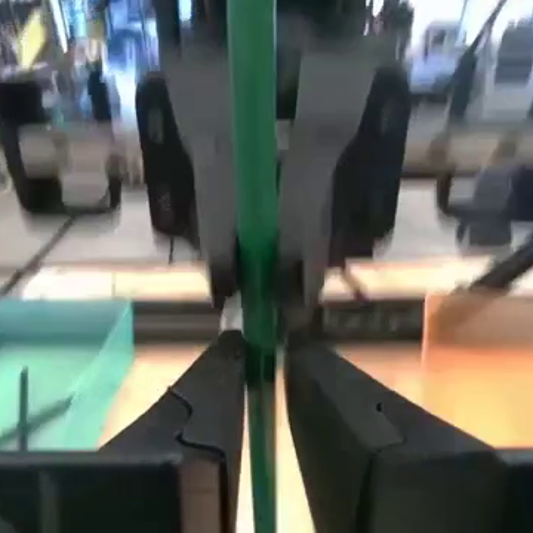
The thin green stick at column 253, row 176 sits 9 cm from the camera.
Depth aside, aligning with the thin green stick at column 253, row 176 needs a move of 0 cm to the left and 4 cm up.
